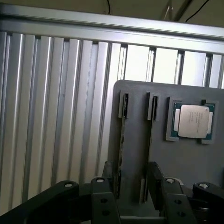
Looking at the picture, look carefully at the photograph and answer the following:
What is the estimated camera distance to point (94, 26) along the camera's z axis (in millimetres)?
258

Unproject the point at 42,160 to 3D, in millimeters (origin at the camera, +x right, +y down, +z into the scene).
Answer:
(-100, 70, 263)

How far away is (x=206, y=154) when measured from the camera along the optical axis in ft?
0.813

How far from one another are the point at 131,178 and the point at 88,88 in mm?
139

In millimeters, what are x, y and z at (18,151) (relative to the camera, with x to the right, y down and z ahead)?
(-134, 56, 263)

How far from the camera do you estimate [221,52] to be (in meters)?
0.251

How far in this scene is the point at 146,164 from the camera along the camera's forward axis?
25.0 centimetres

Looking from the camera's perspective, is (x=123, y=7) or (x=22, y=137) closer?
(x=22, y=137)

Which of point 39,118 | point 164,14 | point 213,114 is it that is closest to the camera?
point 213,114

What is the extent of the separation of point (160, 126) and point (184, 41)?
12.3 centimetres

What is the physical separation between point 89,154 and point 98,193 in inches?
6.83

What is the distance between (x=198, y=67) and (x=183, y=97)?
0.049 meters

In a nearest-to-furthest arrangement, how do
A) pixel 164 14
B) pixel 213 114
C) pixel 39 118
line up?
pixel 213 114
pixel 39 118
pixel 164 14

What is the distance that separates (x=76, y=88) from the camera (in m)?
0.260

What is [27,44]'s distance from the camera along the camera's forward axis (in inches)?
10.16

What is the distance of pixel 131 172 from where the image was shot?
0.252 m

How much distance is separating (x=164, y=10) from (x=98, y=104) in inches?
42.69

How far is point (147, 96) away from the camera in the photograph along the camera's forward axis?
0.247m

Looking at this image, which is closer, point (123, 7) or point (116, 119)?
point (116, 119)

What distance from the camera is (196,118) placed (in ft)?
0.766

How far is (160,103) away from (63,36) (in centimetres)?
16.2

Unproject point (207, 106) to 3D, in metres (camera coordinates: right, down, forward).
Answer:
(0.124, -0.008, 0.235)

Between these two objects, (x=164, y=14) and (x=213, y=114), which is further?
(x=164, y=14)
